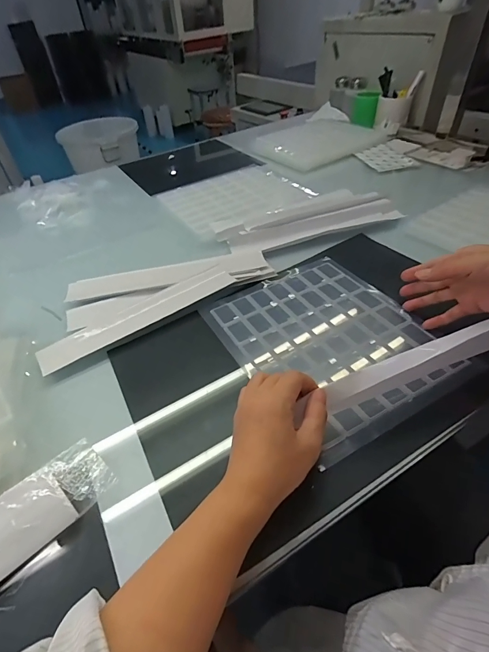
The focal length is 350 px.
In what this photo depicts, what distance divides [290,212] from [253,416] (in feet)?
1.616

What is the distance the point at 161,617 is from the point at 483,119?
1.366 meters

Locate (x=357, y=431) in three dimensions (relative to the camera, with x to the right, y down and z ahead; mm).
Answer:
(116, 109, 363)

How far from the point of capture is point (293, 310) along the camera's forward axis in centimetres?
51.1

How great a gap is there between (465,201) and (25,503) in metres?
0.825

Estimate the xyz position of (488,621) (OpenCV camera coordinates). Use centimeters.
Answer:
(14.5, 17.6, 20.9)

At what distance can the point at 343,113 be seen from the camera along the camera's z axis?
121.3 cm

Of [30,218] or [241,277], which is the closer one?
[241,277]

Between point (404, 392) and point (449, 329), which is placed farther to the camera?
point (449, 329)

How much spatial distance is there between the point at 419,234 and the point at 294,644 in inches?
24.90

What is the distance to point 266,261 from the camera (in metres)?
0.604

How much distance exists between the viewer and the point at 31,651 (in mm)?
217

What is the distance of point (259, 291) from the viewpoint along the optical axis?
53.6 cm

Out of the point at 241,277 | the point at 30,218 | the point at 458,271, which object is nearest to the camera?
the point at 458,271

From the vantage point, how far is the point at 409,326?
0.469m

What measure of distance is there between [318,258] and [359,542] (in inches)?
17.13

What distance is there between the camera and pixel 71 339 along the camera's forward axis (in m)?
0.471

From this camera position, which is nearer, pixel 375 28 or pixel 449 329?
pixel 449 329

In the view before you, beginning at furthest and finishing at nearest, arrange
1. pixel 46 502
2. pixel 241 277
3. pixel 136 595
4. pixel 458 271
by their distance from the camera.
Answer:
pixel 241 277 → pixel 458 271 → pixel 46 502 → pixel 136 595

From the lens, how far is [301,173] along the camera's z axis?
36.45 inches

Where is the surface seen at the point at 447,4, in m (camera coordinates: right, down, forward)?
(0.550, -0.871, 1.011)

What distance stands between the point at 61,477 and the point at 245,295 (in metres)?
0.336

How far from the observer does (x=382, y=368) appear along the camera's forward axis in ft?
1.181
